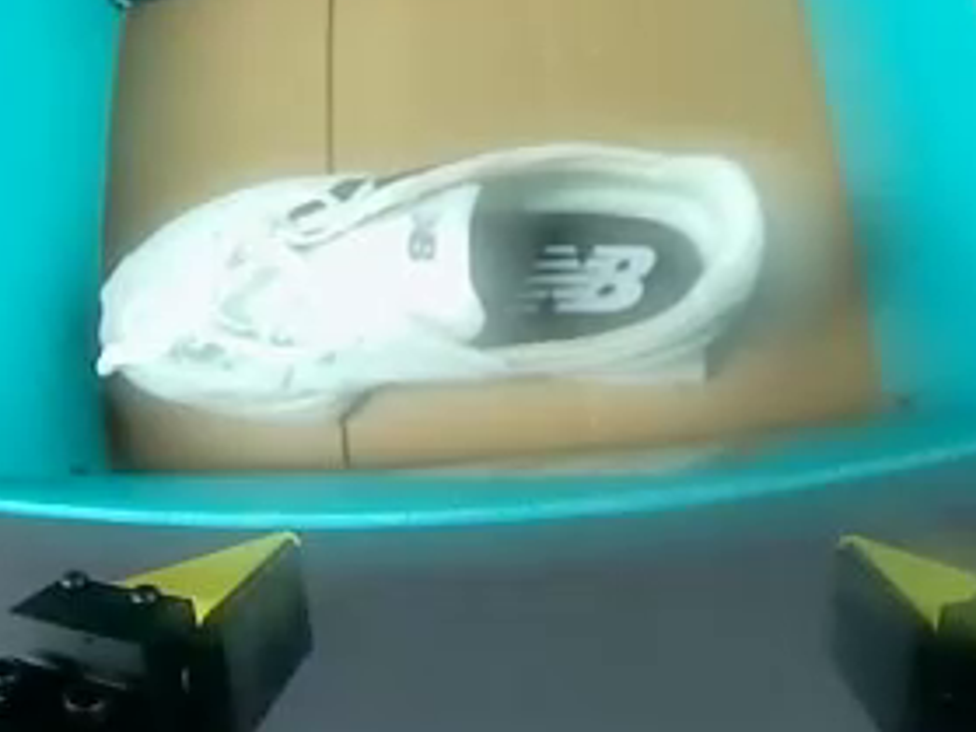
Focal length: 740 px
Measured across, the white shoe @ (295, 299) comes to 7 cm.
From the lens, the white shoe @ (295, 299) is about 25 cm away.
